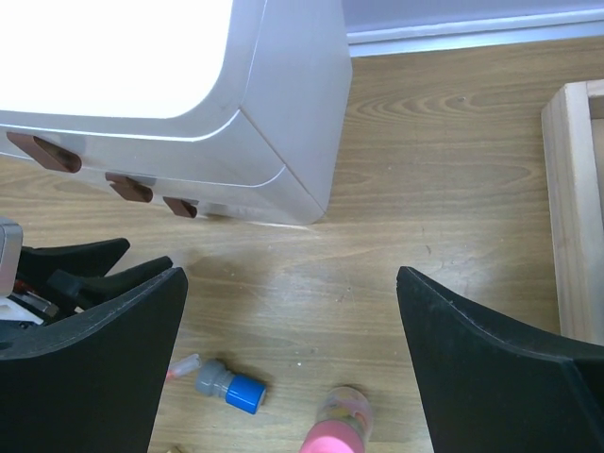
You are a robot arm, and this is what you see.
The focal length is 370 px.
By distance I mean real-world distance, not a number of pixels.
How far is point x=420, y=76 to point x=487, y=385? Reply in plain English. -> approx 371 millimetres
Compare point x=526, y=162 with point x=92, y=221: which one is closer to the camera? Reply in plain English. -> Point x=526, y=162, by the look of it.
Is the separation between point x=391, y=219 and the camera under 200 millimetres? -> no
